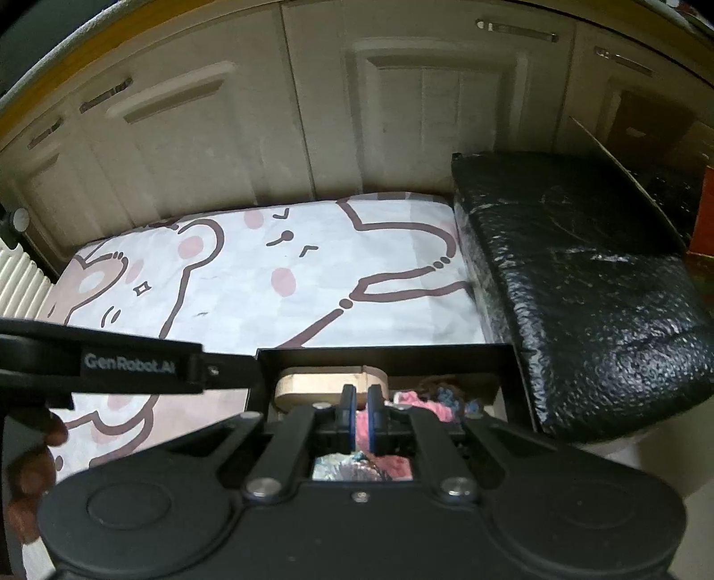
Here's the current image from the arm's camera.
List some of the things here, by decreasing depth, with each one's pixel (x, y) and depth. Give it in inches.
1. beige cabinet: [205, 117]; 13.7 in
2. beige cabinet: [388, 90]; 13.2 in
3. black open box: [480, 370]; 10.2 in
4. black leather cushion: [612, 333]; 8.5 in

